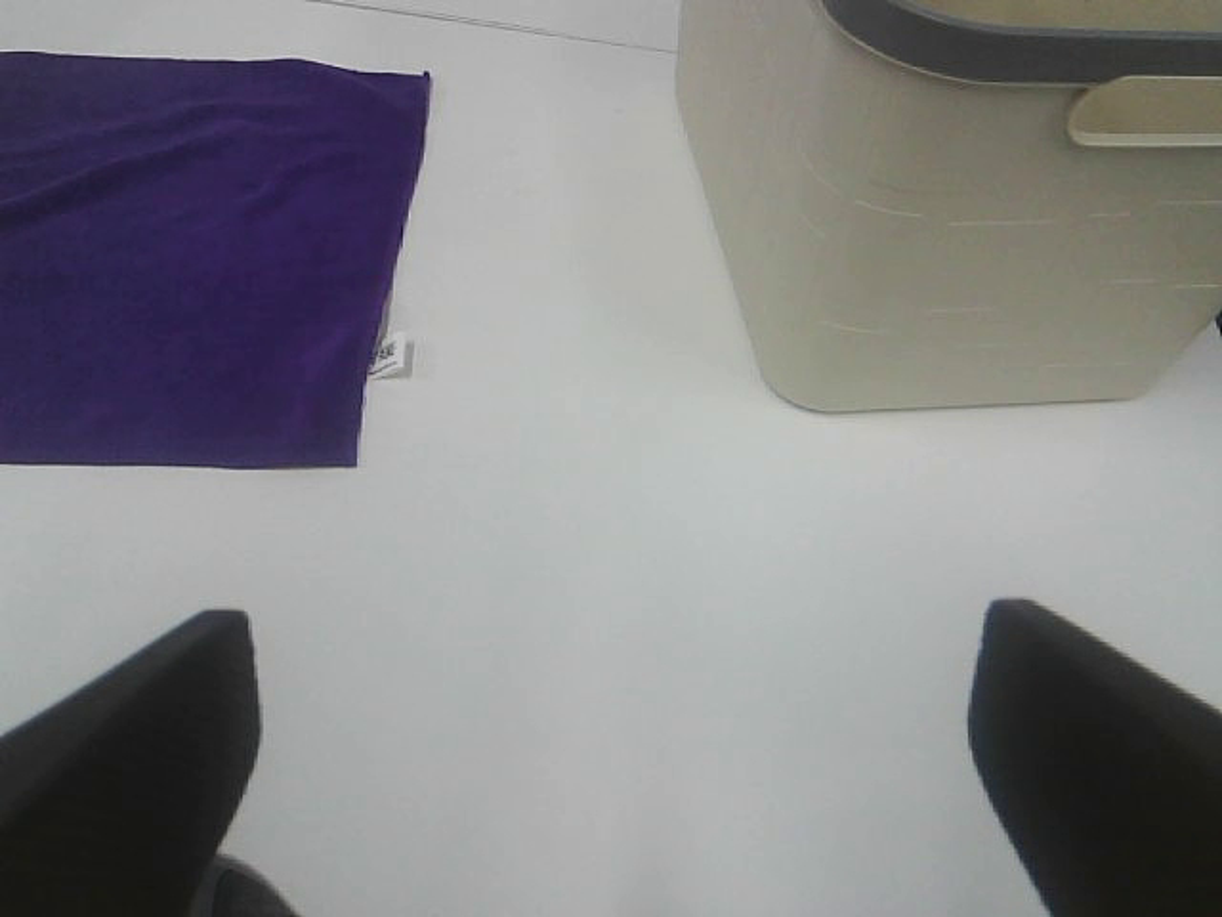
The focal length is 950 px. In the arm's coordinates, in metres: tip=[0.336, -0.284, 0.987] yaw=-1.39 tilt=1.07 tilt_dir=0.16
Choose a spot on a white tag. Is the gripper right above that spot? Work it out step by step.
White tag: at (386, 358)
Going straight down, the gripper lands: below the picture
Error right in the picture ≈ -0.093 m
Error up in the picture ≈ 0.280 m
Picture right, in the arm's axes = (cos(yaw), sin(yaw)) = (cos(-1.39), sin(-1.39)) = (0.180, -0.984)
Picture up, in the arm's axes = (-sin(yaw), cos(yaw)) = (0.984, 0.180)
Move = error right × picture right + error up × picture up = -0.093 × (0.180, -0.984) + 0.280 × (0.984, 0.180) = (0.259, 0.142) m
Target = tip + move = (0.336, -0.284) + (0.259, 0.142) = (0.595, -0.142) m
Length of the move = √(0.259² + 0.142²) = 0.295 m
Lined up (within 0.02 m)? 0.295 ≥ 0.02, so no
